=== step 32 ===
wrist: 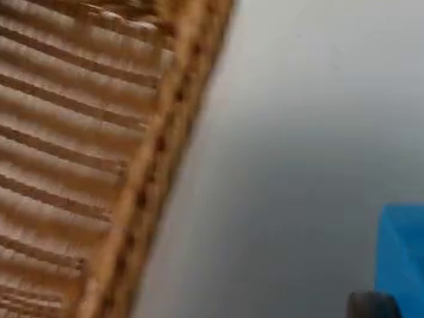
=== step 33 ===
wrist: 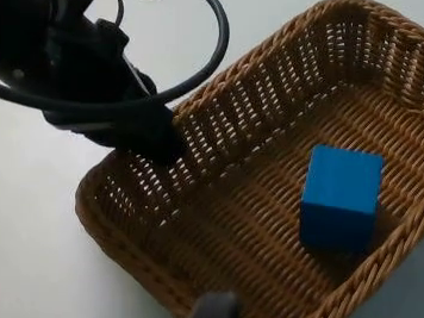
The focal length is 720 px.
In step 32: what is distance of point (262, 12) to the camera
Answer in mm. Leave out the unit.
482

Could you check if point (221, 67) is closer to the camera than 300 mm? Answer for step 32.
no

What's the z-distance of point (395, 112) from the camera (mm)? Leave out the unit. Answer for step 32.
435

